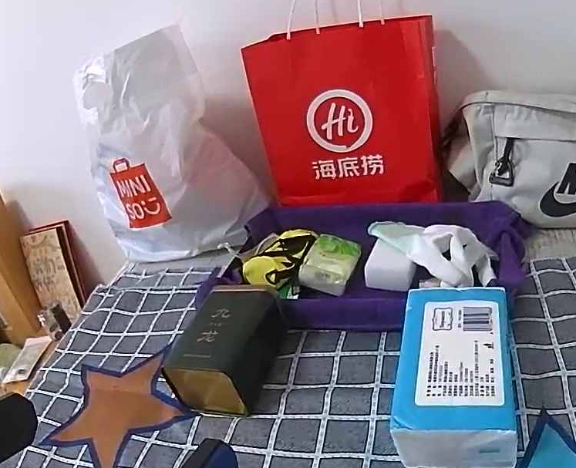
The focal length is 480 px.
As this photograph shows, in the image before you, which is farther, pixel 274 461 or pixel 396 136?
pixel 396 136

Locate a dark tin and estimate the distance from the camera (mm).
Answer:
(223, 347), 416 mm

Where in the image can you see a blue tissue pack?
(458,374)

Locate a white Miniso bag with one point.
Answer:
(149,166)

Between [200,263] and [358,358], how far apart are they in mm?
323

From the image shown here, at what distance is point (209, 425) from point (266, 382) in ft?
0.234

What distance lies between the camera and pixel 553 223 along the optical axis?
545 millimetres

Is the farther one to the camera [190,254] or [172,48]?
[190,254]

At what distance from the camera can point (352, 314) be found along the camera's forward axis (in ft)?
1.530

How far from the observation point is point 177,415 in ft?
1.451

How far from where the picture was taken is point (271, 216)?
68.0 centimetres

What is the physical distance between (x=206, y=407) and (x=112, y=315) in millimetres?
263

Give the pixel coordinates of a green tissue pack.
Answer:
[328, 262]

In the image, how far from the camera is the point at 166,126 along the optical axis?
0.589 metres

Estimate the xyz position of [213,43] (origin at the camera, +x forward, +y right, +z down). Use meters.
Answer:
(0.716, -0.134, -0.302)

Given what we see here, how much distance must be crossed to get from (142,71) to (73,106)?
1.248ft

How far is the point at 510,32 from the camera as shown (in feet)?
1.905

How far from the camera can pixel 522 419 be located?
32.7cm

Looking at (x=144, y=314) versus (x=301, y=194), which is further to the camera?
(x=301, y=194)

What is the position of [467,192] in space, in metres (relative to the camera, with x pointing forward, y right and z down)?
(0.647, 0.254, -0.064)

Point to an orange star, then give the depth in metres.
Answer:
(115, 405), 0.476 metres

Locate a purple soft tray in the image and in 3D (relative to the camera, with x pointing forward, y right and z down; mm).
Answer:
(342, 310), at (468, 54, 76)

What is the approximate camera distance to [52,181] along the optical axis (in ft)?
3.129
